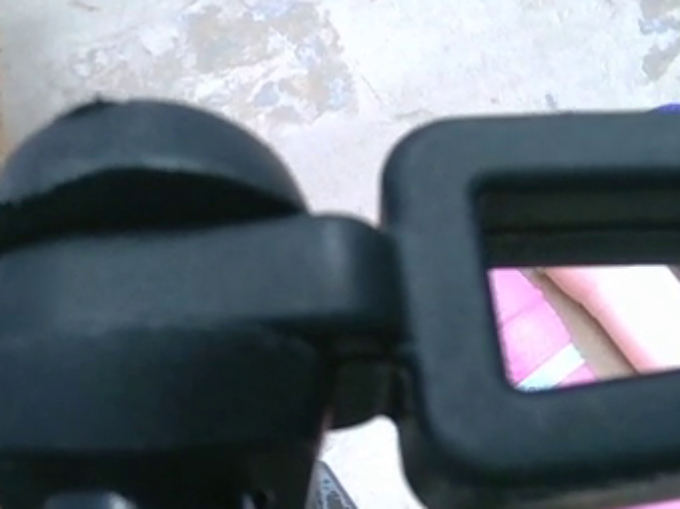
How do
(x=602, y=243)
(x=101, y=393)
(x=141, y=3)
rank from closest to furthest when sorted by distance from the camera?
(x=101, y=393)
(x=602, y=243)
(x=141, y=3)

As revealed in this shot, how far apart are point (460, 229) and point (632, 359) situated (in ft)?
1.053

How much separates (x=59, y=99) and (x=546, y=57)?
0.796 ft

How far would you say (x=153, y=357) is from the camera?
1.98 inches

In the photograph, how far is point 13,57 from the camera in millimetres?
427

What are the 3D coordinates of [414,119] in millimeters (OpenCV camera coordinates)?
(35, -64, 429)

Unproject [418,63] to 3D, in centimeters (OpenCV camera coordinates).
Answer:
(3.8, -9.4, 44.4)

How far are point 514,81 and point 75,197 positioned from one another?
0.412 metres

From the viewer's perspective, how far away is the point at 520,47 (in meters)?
0.454

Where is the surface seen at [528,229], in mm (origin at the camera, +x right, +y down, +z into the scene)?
(15, -2, 71)

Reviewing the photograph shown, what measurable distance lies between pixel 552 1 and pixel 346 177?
0.507ft

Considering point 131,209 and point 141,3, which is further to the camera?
point 141,3

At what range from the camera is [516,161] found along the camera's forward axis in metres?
0.067

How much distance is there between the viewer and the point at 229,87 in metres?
0.429

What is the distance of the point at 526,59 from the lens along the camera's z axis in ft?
1.481

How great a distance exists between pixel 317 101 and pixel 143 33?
0.314 ft

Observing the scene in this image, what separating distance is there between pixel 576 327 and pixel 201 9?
0.243 meters

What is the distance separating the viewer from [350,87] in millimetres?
434

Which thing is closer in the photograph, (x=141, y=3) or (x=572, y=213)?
(x=572, y=213)

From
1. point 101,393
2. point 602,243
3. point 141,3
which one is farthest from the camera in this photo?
point 141,3

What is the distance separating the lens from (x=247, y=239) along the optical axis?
0.180ft

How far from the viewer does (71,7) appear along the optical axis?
44.4 centimetres

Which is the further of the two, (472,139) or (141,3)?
(141,3)
